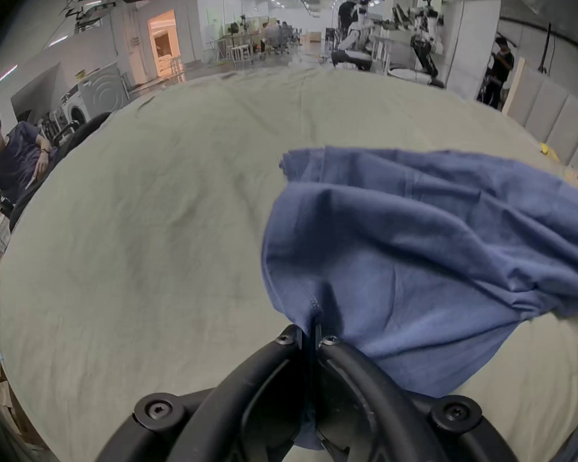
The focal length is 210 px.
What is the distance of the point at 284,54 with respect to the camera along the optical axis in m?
4.121

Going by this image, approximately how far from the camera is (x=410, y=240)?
134 millimetres

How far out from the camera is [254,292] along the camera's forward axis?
13.6cm

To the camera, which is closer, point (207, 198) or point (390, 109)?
point (207, 198)

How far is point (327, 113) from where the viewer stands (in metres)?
0.313

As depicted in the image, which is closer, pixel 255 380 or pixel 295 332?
pixel 255 380

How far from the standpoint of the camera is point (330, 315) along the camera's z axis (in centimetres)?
11.5

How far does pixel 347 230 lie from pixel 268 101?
346 mm

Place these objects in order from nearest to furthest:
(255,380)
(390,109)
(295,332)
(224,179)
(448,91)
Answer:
(255,380), (295,332), (224,179), (390,109), (448,91)

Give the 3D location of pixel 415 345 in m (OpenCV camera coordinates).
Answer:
(0.077, 0.071, 0.099)

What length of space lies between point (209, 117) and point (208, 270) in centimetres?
31.3

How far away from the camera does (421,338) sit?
0.326ft

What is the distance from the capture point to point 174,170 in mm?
232

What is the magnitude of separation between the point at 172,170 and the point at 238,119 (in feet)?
0.487

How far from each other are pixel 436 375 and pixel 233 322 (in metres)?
0.137

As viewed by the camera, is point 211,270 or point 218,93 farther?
point 218,93

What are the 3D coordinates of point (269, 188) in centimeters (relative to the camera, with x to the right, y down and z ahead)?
(-1.9, -4.0, 19.6)

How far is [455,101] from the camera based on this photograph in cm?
48.7

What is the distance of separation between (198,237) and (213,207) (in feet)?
0.111

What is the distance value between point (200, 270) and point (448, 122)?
1.780 ft

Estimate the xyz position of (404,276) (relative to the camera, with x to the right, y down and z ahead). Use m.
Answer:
(0.080, 0.032, 0.128)

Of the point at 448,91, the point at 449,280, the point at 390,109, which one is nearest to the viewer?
the point at 449,280

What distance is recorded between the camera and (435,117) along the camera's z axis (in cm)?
34.2
